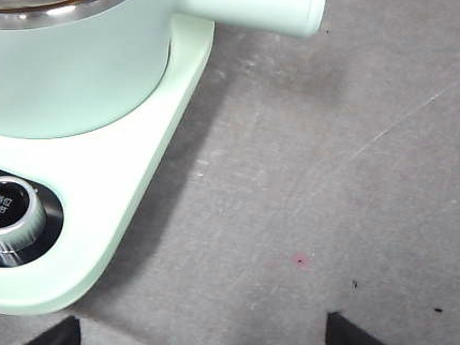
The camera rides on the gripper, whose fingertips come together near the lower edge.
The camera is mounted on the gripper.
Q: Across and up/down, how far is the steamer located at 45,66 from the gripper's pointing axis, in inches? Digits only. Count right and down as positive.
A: (-3.0, -2.1)
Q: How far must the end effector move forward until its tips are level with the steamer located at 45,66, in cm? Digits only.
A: 13.6
